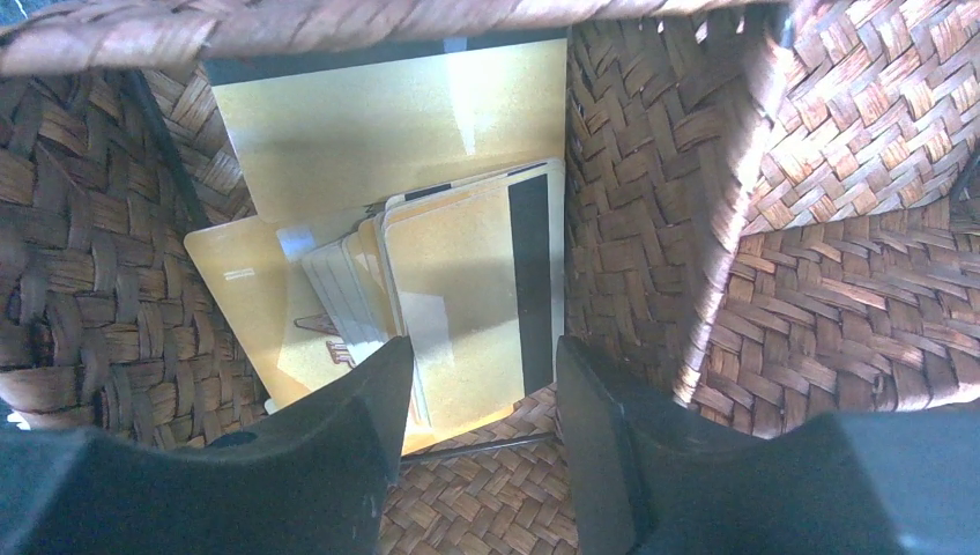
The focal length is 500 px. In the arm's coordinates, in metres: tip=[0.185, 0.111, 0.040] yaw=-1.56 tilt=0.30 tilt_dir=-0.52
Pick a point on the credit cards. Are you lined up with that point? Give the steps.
Credit cards: at (462, 301)
Where the gripper would land: (462, 328)
Offset right in the image ≈ 0.000 m
Offset up in the image ≈ 0.010 m
Image right, in the arm's axes = (cos(yaw), sin(yaw)) = (cos(-1.56), sin(-1.56)) = (0.011, -1.000)
Image up, in the arm's axes = (-sin(yaw), cos(yaw)) = (1.000, 0.011)
Move = offset right · image right + offset up · image up = 0.000 · (0.011, -1.000) + 0.010 · (1.000, 0.011) = (0.010, 0.000) m
Goal = tip + move = (0.185, 0.111) + (0.010, 0.000) = (0.195, 0.111) m
Length of the move = √(0.010² + 0.000²) = 0.010 m
Lined up (within 0.02 m)? 0.010 < 0.02, so yes
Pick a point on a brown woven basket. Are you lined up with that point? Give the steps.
Brown woven basket: at (647, 174)
Where the gripper would land: (462, 328)
Offset right in the image ≈ 0.036 m
Offset up in the image ≈ 0.061 m
Image right, in the arm's axes = (cos(yaw), sin(yaw)) = (cos(-1.56), sin(-1.56)) = (0.011, -1.000)
Image up, in the arm's axes = (-sin(yaw), cos(yaw)) = (1.000, 0.011)
Move = offset right · image right + offset up · image up = 0.036 · (0.011, -1.000) + 0.061 · (1.000, 0.011) = (0.061, -0.035) m
Goal = tip + move = (0.185, 0.111) + (0.061, -0.035) = (0.246, 0.076) m
Length of the move = √(0.061² + (-0.035)²) = 0.070 m
Lined up (within 0.02 m)? 0.070 ≥ 0.02, so no
